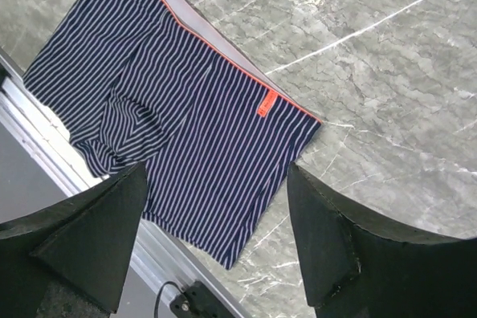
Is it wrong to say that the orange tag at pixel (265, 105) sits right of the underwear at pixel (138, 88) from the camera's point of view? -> no
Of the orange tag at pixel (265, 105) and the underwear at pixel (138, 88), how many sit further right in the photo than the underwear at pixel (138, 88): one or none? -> one
